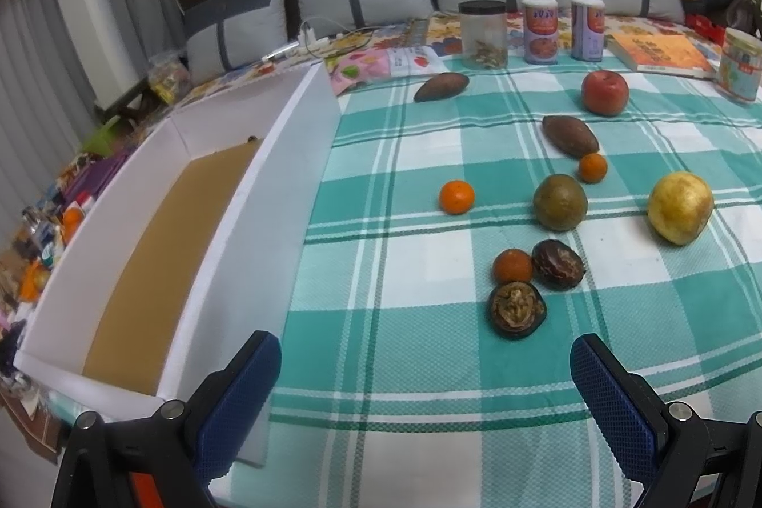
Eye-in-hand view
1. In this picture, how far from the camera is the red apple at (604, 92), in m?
approximately 0.388 m
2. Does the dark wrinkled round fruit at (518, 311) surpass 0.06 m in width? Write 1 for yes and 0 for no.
0
